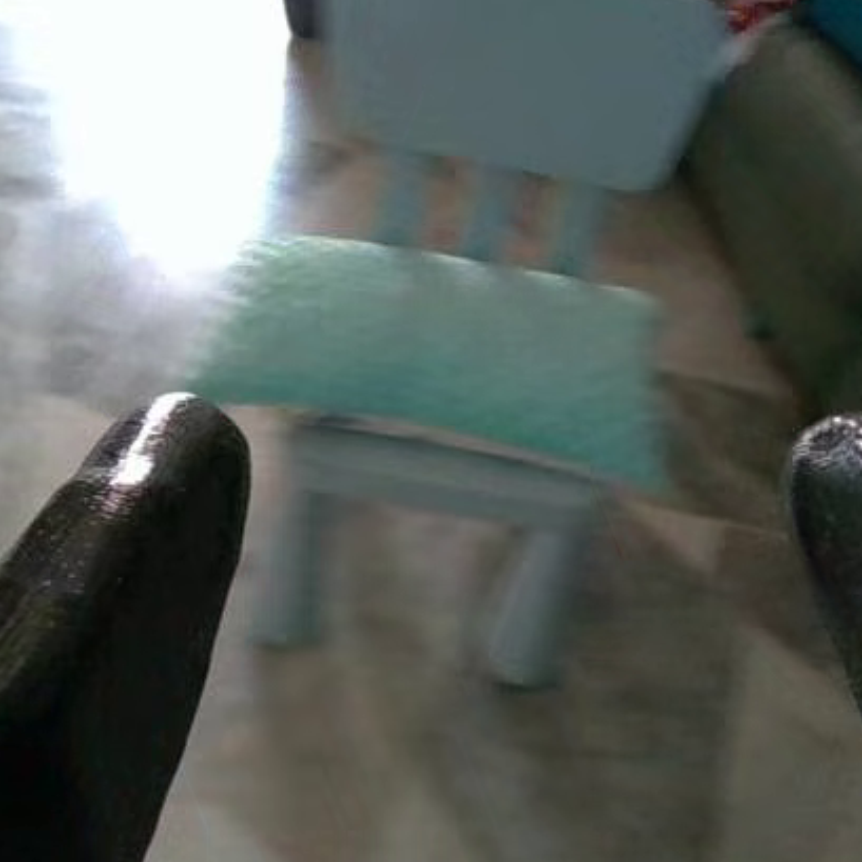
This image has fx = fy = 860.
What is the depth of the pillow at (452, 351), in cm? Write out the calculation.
Real size: about 39.6 cm
Edges: (228, 305), (651, 392)
Size in the image = sqrt((651 - 228)^2 + (392 - 305)^2) = 432 px
Distance = focal length * real size / size in the image = 860 * 39.6 / 432 = 78.8 cm
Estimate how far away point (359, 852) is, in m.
0.803
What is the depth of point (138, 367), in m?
1.178
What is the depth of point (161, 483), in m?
0.080
